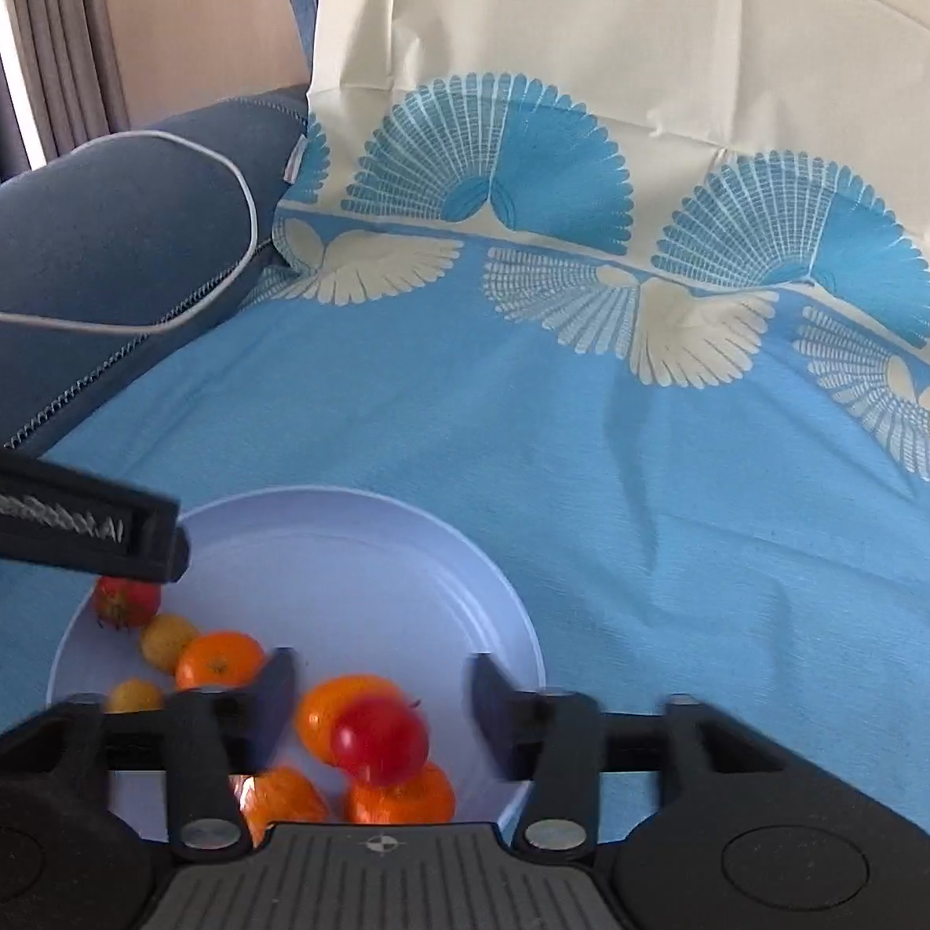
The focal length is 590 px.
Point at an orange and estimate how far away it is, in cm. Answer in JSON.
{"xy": [322, 695], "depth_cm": 20.5}
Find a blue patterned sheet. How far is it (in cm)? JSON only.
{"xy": [727, 479], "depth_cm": 30.5}
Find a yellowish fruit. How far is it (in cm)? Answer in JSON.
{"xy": [161, 643], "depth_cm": 22.8}
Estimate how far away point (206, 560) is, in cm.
26.9
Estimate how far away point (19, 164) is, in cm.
58.8
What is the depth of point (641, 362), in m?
0.374
